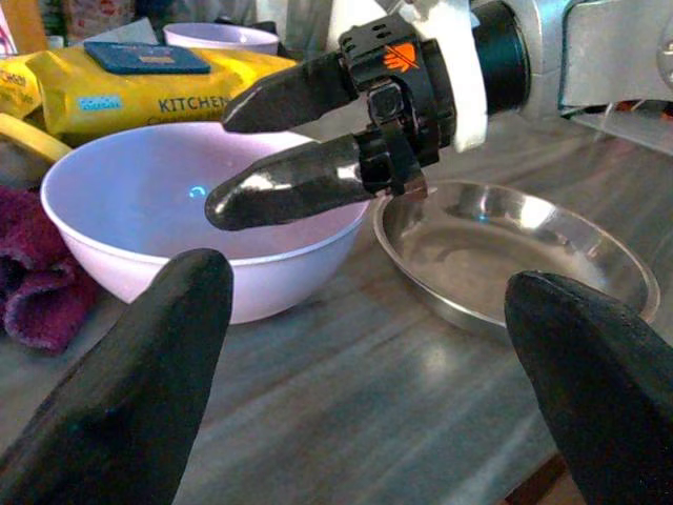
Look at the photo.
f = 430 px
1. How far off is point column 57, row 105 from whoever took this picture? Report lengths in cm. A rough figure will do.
29 centimeters
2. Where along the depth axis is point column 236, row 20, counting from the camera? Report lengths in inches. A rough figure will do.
25 inches
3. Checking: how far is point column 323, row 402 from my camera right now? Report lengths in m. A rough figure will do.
0.18 meters
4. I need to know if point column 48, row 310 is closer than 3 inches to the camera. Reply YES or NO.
NO
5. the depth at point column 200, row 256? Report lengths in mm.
90 millimeters
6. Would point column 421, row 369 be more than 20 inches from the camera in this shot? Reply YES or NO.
NO
